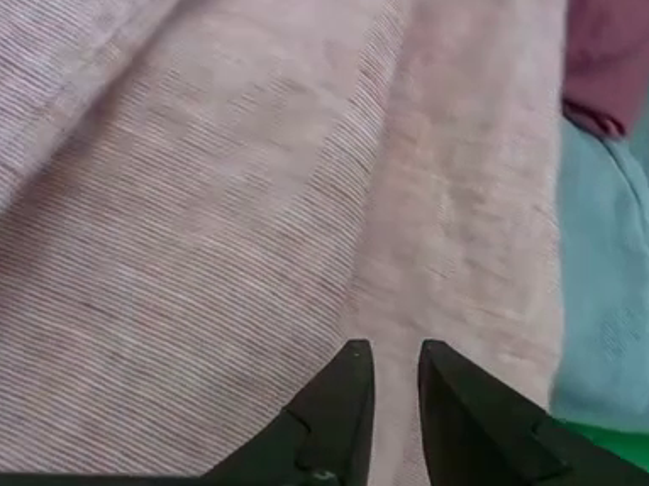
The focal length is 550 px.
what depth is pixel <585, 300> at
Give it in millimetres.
163 millimetres.
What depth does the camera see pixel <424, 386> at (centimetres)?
9.2 centimetres.
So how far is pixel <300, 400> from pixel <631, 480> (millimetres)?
40 millimetres.
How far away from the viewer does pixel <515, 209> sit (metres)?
0.142 metres.
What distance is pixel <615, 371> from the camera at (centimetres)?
16.2 centimetres.
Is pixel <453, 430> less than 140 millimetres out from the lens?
Yes.
